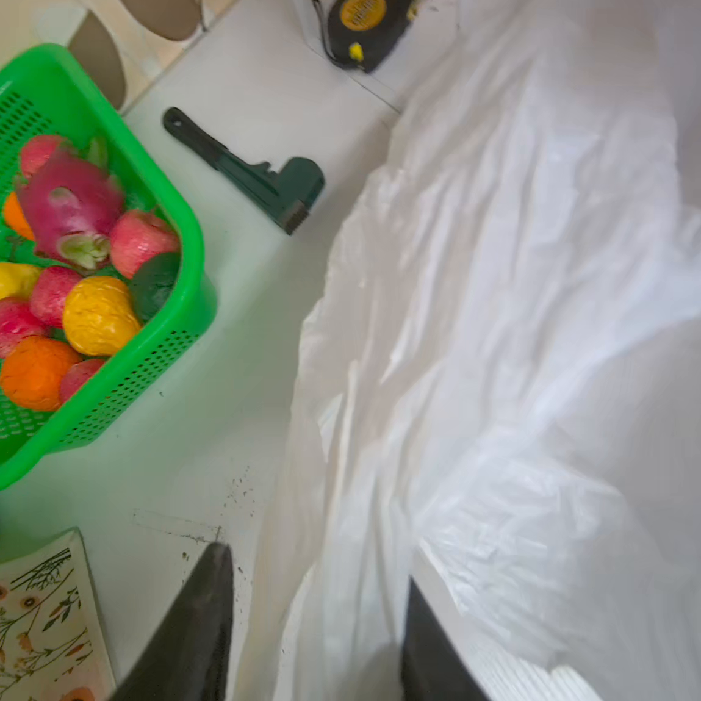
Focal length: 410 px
what side of the gripper is the dragon fruit seen at <72, 204> on, horizontally speaking, in this image?
left
How do I get the dragon fruit seen at <72, 204> to the location of the tape measure seen at <373, 10>? Answer in camera directions: left/right, up/down, forward/back.
right by 26.4 cm / up by 17.0 cm / forward by 1.8 cm
